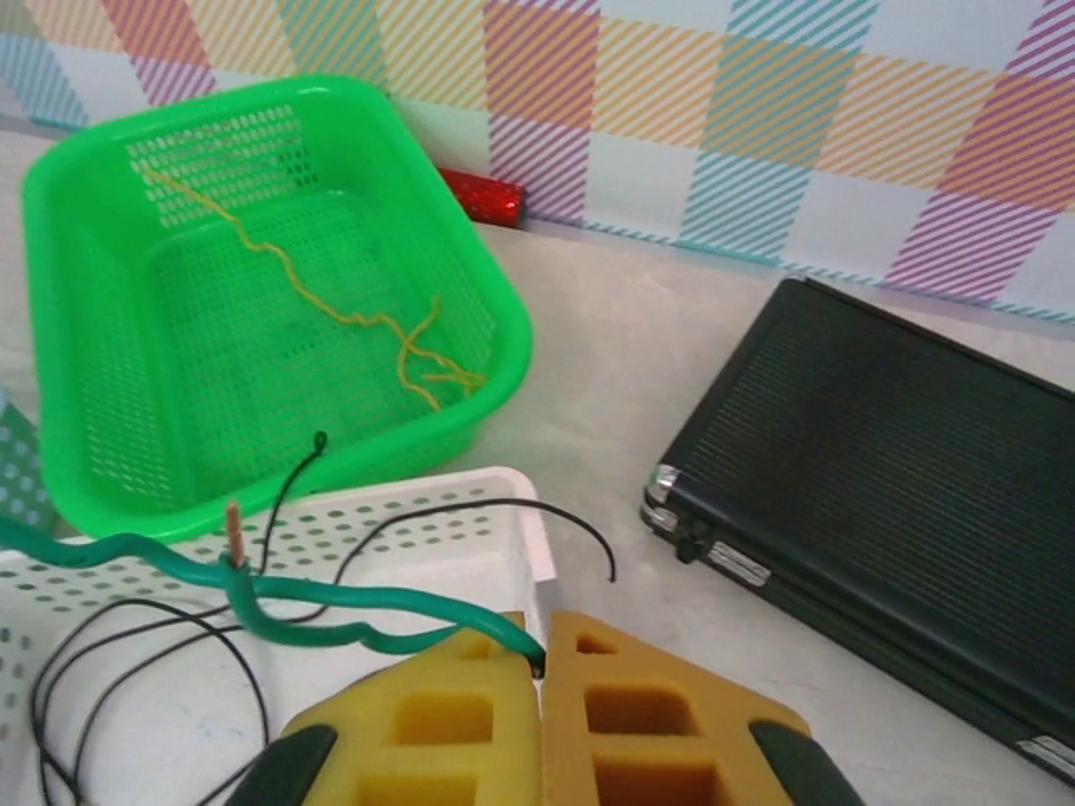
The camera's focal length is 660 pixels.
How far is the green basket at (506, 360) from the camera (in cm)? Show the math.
True size ≈ 26.5 cm
Opposite edges: (36, 363), (478, 236)
Size in pixels = √((478 − 36)² + (363 − 236)²) = 460 px
Depth = focal length × true size / size in pixels = 660 × 26.5 / 460 = 38.0 cm
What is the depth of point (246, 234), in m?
0.558
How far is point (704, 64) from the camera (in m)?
0.465
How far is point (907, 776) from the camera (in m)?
0.336
